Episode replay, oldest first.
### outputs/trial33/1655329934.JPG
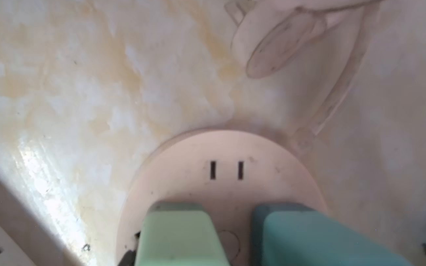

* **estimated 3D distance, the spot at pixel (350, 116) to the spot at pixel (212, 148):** 9.7 centimetres
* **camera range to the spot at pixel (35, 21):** 10.5 centimetres
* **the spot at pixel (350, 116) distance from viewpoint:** 15.0 centimetres
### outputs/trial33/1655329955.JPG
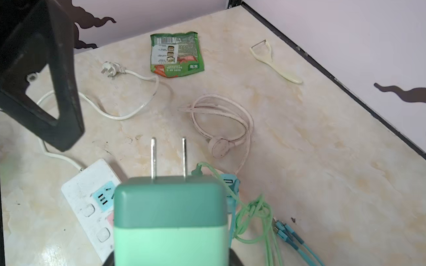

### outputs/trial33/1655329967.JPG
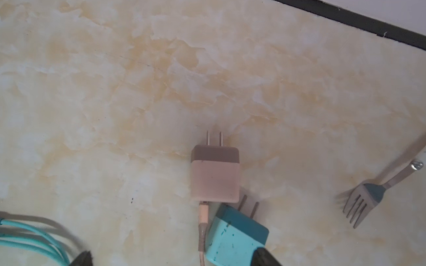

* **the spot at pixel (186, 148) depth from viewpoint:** 22.1 centimetres
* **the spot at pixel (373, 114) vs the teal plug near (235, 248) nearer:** the teal plug near (235, 248)
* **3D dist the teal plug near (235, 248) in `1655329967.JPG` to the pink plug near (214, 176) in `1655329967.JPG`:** 5.6 centimetres
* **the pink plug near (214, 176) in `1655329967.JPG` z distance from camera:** 19.4 centimetres
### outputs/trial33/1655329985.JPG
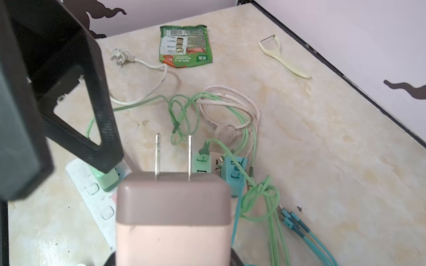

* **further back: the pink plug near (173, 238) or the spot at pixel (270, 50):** the spot at pixel (270, 50)
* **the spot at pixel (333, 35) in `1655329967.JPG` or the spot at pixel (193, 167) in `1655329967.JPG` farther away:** the spot at pixel (333, 35) in `1655329967.JPG`
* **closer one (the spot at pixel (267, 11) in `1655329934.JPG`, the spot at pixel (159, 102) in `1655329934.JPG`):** the spot at pixel (267, 11) in `1655329934.JPG`
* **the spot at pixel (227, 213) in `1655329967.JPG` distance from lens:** 19.2 centimetres
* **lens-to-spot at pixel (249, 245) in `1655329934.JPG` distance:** 10.4 centimetres
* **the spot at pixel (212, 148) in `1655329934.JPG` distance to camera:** 10.0 centimetres
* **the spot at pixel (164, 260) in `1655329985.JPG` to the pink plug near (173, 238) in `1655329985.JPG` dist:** 0.8 centimetres
